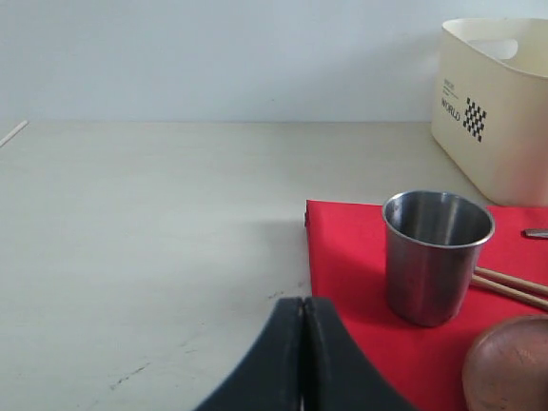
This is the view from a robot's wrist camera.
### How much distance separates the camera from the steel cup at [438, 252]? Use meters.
About 0.301 meters

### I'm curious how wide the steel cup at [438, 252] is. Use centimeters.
About 6.2 centimeters

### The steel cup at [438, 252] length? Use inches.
About 3.8 inches

